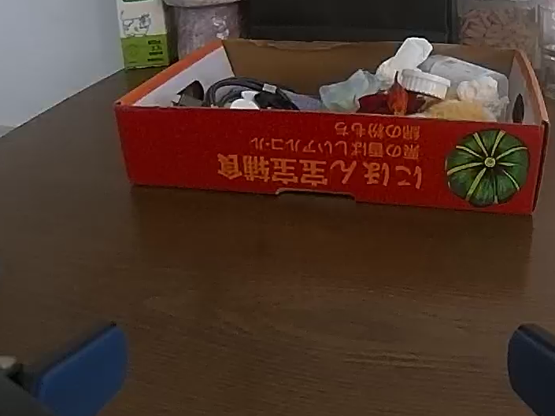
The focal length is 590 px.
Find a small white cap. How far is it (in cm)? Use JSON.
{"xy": [416, 81], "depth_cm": 46.4}
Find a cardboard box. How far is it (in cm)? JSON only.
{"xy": [381, 159], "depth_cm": 41.2}
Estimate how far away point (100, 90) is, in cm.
74.8
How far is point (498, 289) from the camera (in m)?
0.335
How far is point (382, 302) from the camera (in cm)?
33.1
